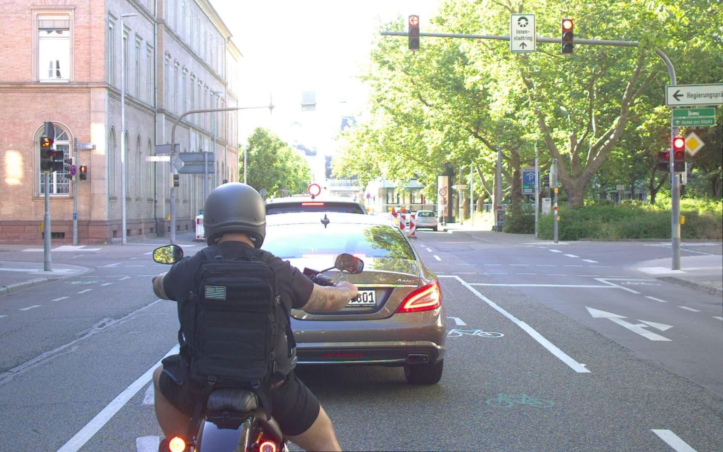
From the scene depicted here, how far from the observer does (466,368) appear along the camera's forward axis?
11.9m

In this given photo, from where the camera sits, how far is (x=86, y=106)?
4834 centimetres

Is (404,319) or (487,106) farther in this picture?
(487,106)

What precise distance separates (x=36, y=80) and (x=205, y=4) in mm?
25519

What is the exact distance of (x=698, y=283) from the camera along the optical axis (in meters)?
25.5

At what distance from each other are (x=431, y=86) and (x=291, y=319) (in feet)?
232

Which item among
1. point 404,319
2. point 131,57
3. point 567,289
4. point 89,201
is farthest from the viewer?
point 131,57

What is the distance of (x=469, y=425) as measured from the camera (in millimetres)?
8933

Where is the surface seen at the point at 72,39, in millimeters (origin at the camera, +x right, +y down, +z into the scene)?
(-10818, -6816, 48619)

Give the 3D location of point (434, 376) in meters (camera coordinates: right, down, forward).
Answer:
(0.61, 1.25, 10.47)

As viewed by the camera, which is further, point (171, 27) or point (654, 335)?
point (171, 27)

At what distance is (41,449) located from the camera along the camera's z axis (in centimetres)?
819

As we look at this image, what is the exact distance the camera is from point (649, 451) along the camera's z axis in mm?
8111

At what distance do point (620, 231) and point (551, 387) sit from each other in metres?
43.4

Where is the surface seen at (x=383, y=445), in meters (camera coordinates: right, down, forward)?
(0.15, 1.40, 8.14)

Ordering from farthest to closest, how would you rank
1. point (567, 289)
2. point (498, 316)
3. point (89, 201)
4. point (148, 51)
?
point (148, 51) → point (89, 201) → point (567, 289) → point (498, 316)

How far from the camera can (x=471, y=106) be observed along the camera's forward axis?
69735 millimetres

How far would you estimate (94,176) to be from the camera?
48.0 metres

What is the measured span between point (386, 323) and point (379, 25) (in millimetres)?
66618

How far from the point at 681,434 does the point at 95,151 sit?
41.5 metres

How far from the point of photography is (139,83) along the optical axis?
2120 inches

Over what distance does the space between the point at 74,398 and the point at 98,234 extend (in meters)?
38.7
